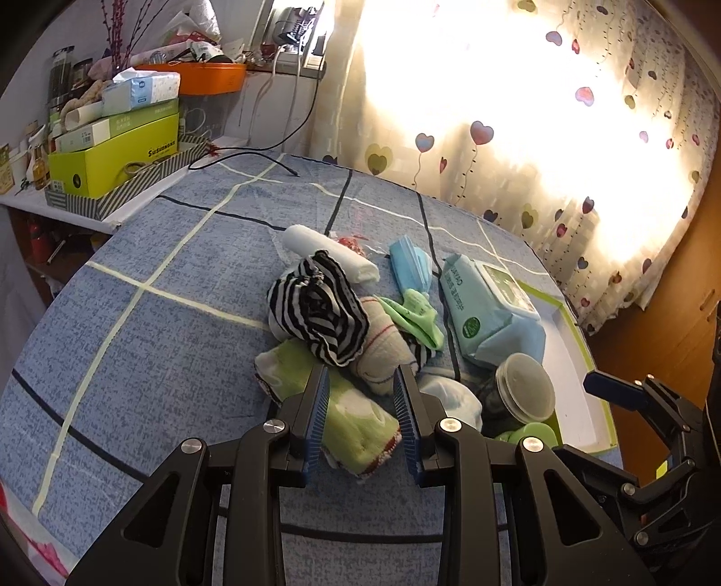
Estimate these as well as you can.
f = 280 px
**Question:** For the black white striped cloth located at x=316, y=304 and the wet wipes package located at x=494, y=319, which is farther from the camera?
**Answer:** wet wipes package

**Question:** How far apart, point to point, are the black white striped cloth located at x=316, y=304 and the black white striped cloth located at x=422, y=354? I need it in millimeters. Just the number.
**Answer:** 100

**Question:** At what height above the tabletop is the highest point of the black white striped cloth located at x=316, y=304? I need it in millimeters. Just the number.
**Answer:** 70

